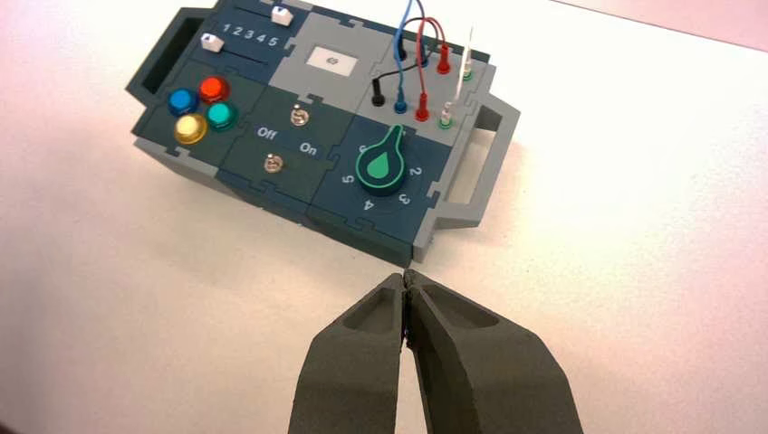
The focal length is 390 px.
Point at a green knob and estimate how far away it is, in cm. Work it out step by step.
Pixel: (379, 167)
Edges: (357, 161), (404, 160)
Span in the image = sqrt((404 - 357)^2 + (161 - 160)^2) = 47 px
True span: about 4.1 cm
Depth = focal length * true span / span in the image = 390 * 4.1 / 47 = 34.0 cm
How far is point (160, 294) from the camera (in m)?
0.430
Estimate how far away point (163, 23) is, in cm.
54.4
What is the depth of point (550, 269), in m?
0.401
